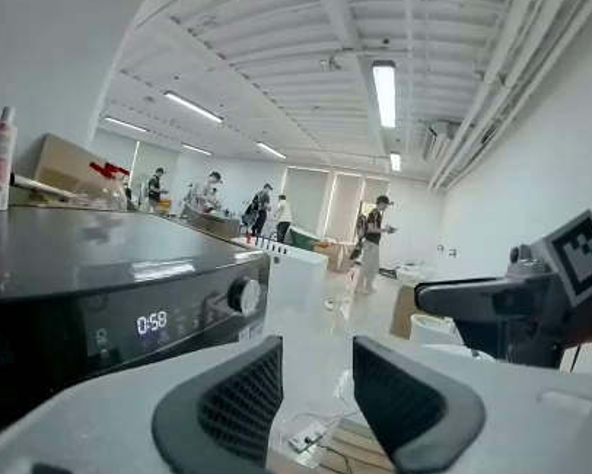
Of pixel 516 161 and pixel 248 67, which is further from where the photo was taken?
pixel 248 67

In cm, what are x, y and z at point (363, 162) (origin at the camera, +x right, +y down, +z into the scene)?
(147.6, -165.2, 456.6)

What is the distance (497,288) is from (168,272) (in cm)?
36.3

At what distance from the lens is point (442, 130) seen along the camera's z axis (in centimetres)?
246.3

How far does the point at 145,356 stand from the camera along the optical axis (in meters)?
0.23

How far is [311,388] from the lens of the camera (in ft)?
4.84

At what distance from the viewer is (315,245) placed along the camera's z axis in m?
4.86

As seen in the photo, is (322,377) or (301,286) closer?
(322,377)

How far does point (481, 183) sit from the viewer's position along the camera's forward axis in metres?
2.37

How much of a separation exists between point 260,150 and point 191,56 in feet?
9.49

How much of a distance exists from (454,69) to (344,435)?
3080mm

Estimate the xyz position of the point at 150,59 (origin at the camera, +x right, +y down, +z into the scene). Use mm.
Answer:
(-2036, -2365, 2249)

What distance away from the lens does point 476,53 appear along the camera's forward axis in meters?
1.17

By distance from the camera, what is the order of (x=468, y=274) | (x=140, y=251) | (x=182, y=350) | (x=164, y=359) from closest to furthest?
(x=164, y=359) < (x=182, y=350) < (x=140, y=251) < (x=468, y=274)

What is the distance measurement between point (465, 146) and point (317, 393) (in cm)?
335.0

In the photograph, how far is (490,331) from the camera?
0.537 feet

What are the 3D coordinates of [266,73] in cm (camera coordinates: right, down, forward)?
(-43.4, -211.3, 248.4)

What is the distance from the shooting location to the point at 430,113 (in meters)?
2.40

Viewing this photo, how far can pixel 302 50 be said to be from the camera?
189.7 centimetres

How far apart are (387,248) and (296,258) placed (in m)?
2.43

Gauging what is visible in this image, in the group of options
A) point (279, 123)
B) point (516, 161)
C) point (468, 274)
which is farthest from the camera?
point (279, 123)

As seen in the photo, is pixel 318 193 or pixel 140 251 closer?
pixel 140 251

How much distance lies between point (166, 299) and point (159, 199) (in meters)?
5.74
